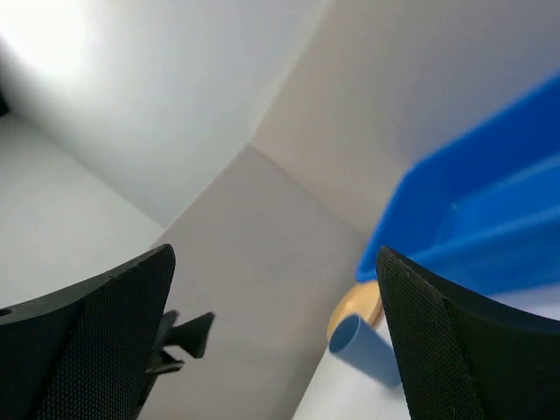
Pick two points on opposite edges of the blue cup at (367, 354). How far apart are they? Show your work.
Real size ≈ 6.8 cm
Edges: (359, 369), (379, 336)
Size in the image = √((379 − 359)² + (369 − 336)²) = 39 px
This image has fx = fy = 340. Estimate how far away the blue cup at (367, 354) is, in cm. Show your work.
Distance from the camera = focal length × real size / size in the image = 340 × 6.8 / 39 = 59.3 cm
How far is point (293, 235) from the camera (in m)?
1.09
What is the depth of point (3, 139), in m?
1.77
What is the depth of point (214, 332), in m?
0.90
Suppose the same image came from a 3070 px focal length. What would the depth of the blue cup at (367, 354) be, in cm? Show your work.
Distance from the camera = focal length × real size / size in the image = 3070 × 6.8 / 39 = 535.3 cm
